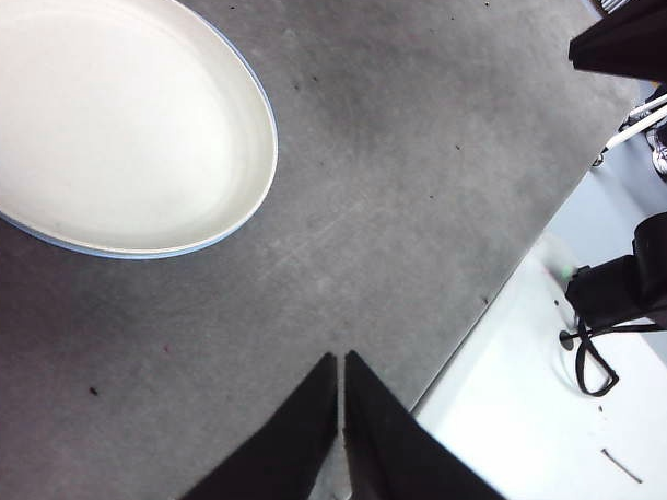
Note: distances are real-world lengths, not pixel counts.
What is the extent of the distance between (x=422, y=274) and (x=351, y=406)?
1.076 feet

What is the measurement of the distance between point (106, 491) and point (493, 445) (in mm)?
278

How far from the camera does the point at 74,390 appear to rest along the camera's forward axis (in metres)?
0.26

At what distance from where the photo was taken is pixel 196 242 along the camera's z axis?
294 mm

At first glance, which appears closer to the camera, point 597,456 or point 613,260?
point 597,456

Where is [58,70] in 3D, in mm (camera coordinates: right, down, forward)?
(-167, -109, 306)

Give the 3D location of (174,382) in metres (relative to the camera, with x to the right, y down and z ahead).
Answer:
(-0.092, 0.077, 0.290)

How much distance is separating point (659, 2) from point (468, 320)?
280 mm

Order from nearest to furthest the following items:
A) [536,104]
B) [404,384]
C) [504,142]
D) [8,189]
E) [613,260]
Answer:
[8,189], [404,384], [613,260], [504,142], [536,104]

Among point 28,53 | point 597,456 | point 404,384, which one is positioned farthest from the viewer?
point 597,456

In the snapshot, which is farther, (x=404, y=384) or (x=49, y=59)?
(x=404, y=384)

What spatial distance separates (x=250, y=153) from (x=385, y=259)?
135 mm

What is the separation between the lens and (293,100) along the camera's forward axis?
410 millimetres

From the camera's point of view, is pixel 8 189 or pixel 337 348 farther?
pixel 337 348

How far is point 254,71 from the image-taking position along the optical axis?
399mm

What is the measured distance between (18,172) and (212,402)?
171 mm

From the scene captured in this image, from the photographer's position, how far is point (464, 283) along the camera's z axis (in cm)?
44.1

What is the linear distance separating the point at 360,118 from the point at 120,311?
10.32 inches

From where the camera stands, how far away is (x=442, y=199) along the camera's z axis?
0.47 meters

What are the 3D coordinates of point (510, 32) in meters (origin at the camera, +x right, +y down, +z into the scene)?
(0.230, -0.284, 0.647)

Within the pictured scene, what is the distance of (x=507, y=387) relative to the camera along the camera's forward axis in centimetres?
42.2

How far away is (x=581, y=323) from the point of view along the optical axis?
0.49 metres

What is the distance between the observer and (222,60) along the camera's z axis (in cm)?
37.8
